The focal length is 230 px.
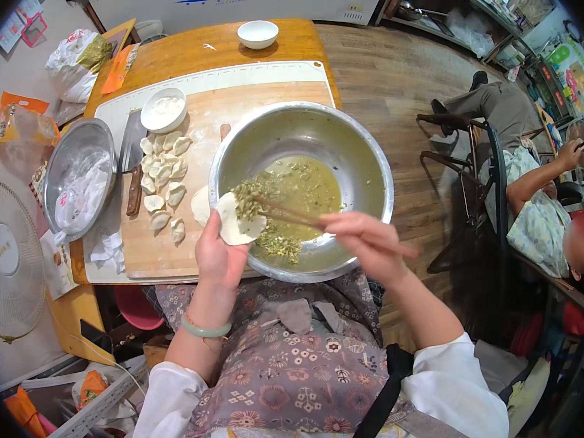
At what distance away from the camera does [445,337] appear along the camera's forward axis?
24.0 centimetres

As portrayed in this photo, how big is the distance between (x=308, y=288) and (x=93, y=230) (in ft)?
2.052

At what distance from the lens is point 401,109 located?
4.019 feet

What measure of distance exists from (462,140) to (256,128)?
164.6cm

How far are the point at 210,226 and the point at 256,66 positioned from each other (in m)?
0.544

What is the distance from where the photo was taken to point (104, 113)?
49.8 cm

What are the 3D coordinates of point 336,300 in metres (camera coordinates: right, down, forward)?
(0.095, 0.172, 0.448)

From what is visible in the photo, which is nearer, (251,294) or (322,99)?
(251,294)

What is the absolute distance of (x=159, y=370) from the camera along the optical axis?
217mm

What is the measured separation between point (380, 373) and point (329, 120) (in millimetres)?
457

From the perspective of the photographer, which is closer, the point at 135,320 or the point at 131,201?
the point at 131,201

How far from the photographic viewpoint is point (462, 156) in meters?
1.265

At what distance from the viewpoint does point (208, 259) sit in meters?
0.270

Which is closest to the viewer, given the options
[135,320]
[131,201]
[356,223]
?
[356,223]

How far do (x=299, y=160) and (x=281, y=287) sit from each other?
0.956 feet

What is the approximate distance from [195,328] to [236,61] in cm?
70.3

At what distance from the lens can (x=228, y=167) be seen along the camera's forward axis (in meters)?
0.405

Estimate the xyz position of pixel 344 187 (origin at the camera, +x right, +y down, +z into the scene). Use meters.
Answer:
(0.122, -0.073, 0.507)

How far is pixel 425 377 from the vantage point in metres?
0.181

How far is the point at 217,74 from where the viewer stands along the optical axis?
0.550 meters

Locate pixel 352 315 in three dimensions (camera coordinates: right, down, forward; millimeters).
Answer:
(129, 204, 434)

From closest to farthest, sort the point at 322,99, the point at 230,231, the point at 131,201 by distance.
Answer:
the point at 230,231 < the point at 131,201 < the point at 322,99

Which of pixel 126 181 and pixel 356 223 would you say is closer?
pixel 356 223
